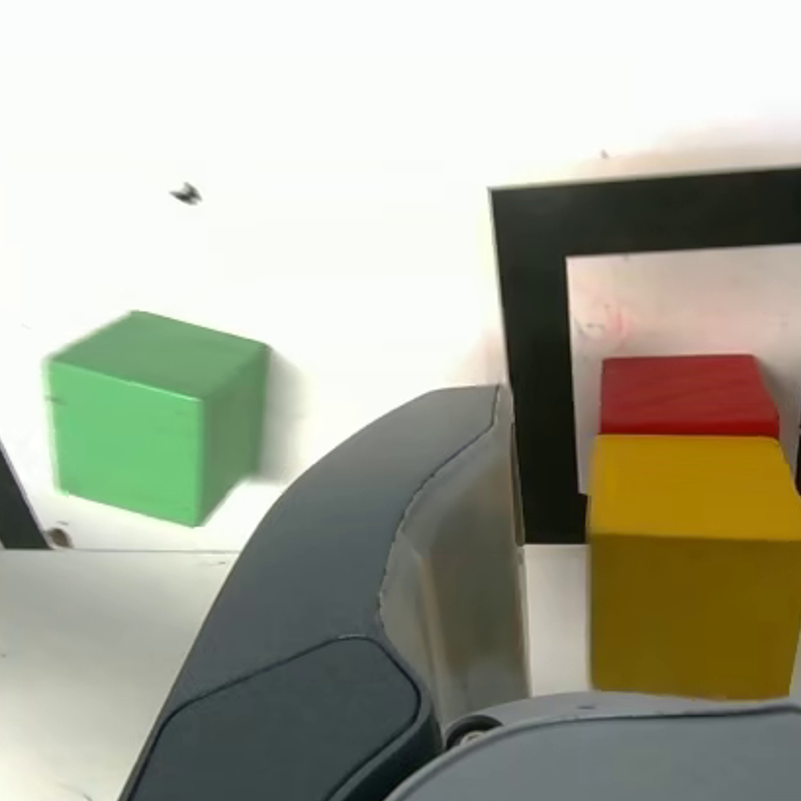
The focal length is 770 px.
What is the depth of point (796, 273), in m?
0.190
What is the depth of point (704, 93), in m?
0.173
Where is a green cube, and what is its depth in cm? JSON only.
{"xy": [157, 396], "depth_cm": 18.5}
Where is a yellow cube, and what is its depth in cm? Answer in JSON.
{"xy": [700, 537], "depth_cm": 13.5}
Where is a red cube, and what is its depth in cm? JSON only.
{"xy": [653, 394], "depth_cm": 18.3}
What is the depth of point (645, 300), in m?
0.198
